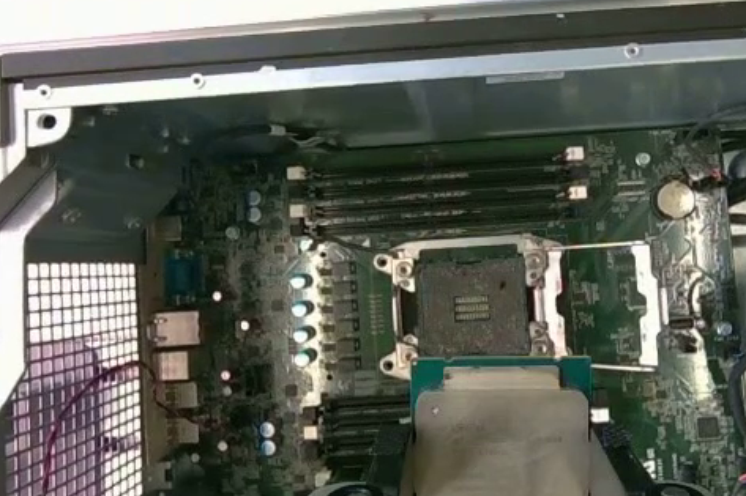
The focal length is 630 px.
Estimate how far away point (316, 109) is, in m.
0.280
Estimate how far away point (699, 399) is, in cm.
33.3
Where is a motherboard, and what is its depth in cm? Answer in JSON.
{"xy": [327, 266], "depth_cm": 34.1}
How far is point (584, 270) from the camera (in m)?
0.339
